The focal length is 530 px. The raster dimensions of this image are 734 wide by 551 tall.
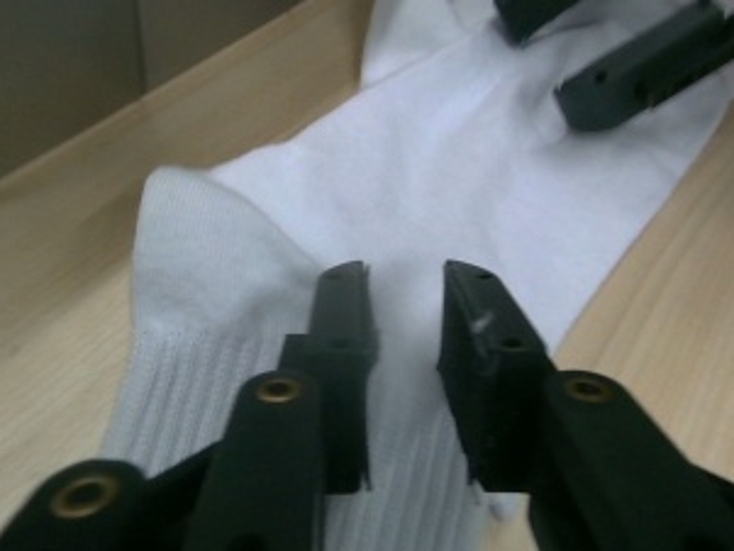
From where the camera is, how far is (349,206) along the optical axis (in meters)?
0.122

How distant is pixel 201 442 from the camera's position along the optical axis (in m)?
0.088

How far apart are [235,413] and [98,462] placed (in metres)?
0.016

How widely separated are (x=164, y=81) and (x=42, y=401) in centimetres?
8.4

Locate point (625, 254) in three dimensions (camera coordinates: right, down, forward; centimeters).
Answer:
(7.6, -0.6, 15.7)

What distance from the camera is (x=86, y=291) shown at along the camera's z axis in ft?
0.367

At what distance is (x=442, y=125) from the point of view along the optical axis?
15.2 cm

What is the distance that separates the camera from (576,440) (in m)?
0.060

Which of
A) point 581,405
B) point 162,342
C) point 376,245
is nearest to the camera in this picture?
point 581,405

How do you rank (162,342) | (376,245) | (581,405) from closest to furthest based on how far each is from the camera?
(581,405), (162,342), (376,245)

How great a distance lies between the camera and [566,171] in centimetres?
16.3

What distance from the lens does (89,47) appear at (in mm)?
107

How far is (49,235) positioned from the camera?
0.115 m

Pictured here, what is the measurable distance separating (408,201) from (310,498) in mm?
89

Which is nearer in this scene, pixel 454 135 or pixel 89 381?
pixel 89 381

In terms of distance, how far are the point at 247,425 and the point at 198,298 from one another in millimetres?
41

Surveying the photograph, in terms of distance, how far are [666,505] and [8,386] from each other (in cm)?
11.0

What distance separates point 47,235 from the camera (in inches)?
4.50

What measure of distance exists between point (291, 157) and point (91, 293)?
0.176 feet

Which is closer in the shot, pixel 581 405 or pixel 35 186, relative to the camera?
pixel 581 405

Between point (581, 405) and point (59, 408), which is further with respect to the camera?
point (59, 408)

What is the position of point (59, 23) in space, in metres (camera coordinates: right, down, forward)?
(-0.058, -0.047, 0.097)

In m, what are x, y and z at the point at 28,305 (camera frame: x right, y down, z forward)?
(-0.070, 0.006, 0.107)
